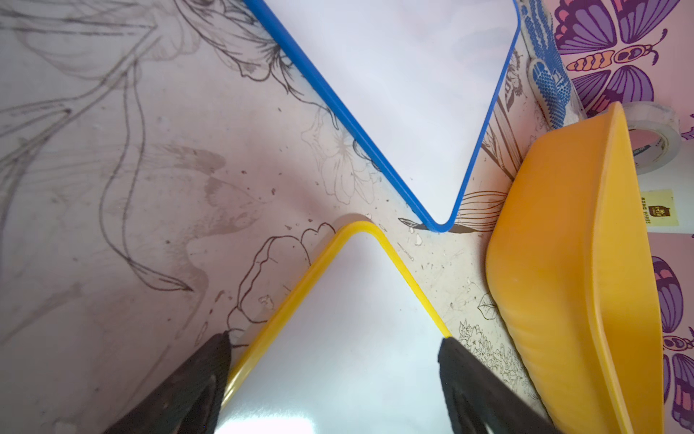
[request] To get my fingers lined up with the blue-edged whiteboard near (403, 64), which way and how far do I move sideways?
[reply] 4.4 cm right, roughly.
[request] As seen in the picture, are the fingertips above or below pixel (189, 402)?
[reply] The fingertips appear above pixel (189, 402) in the picture.
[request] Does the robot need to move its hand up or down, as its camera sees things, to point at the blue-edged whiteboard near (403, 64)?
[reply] Go up to aim at the blue-edged whiteboard near (403, 64).
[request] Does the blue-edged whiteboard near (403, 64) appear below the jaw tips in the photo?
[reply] No.
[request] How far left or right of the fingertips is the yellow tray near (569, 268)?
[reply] 15.0 cm right or so.
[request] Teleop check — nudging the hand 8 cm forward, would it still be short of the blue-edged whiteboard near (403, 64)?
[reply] Yes
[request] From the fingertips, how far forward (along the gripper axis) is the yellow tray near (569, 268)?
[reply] I'd say 6.1 cm.
